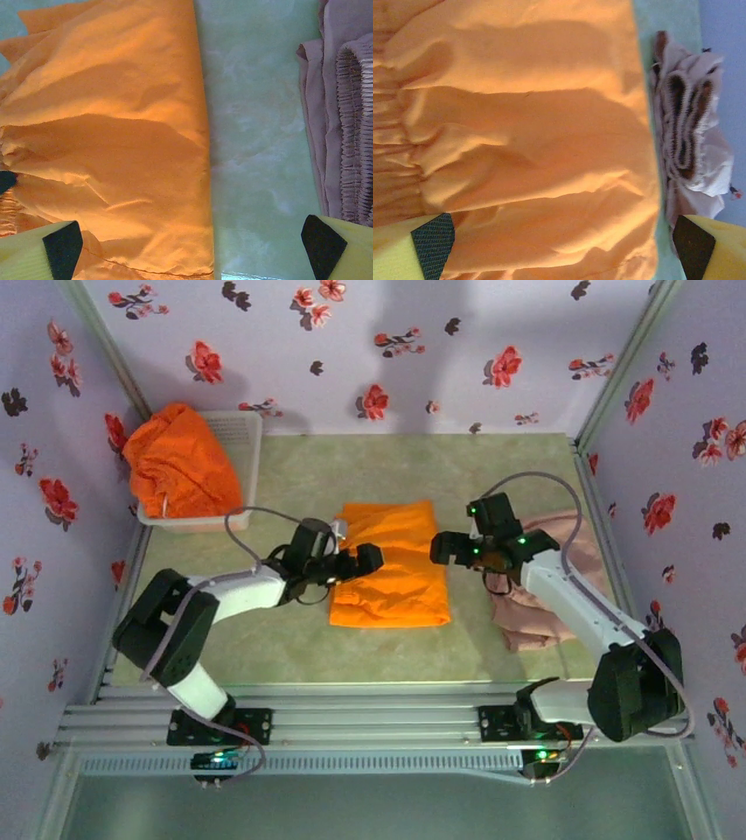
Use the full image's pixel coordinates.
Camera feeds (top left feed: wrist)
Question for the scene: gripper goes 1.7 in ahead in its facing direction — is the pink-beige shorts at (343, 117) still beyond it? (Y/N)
Y
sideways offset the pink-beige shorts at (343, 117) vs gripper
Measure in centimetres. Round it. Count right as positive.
12
